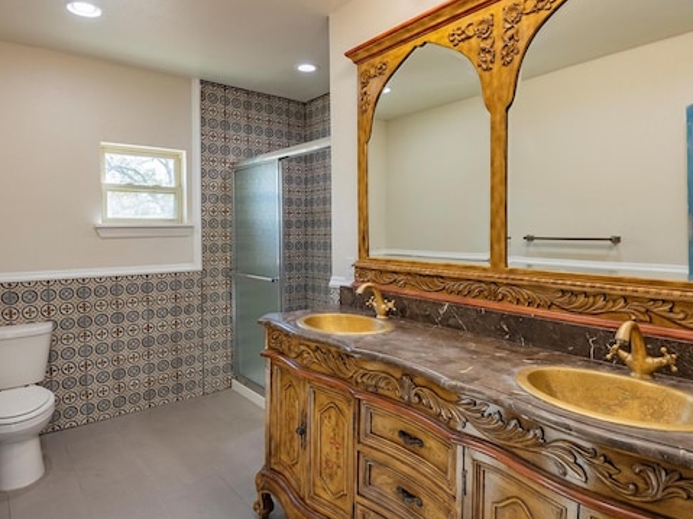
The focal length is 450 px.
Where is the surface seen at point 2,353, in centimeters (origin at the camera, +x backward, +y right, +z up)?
(-266, -196, -53)

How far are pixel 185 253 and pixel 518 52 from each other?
9.17 ft

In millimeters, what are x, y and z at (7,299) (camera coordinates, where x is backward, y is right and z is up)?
(-2874, -2091, -245)

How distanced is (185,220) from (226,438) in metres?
1.63

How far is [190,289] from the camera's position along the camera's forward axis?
140 inches

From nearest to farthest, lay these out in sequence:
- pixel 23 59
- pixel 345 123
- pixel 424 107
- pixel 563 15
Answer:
1. pixel 563 15
2. pixel 424 107
3. pixel 345 123
4. pixel 23 59

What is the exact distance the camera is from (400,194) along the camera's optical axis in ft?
7.13

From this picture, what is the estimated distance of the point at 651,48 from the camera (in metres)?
1.29

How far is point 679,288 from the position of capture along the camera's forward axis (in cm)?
122

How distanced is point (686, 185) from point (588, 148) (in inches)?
13.4

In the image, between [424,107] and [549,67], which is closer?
[549,67]

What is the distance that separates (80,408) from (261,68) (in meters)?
2.66

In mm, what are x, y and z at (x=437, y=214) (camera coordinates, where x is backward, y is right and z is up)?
(-1997, 411, 204)

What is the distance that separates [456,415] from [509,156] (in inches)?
38.6

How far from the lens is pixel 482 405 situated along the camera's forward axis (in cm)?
112

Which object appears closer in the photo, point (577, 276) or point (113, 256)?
point (577, 276)

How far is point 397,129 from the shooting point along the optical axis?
2140 millimetres

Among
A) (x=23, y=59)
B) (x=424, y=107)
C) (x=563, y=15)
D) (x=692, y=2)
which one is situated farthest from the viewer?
(x=23, y=59)

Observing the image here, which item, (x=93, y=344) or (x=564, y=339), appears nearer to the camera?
(x=564, y=339)

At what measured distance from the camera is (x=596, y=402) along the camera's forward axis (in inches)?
49.9

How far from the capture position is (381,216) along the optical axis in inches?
88.3

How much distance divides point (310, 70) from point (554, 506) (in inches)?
119

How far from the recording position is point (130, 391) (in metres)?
3.34
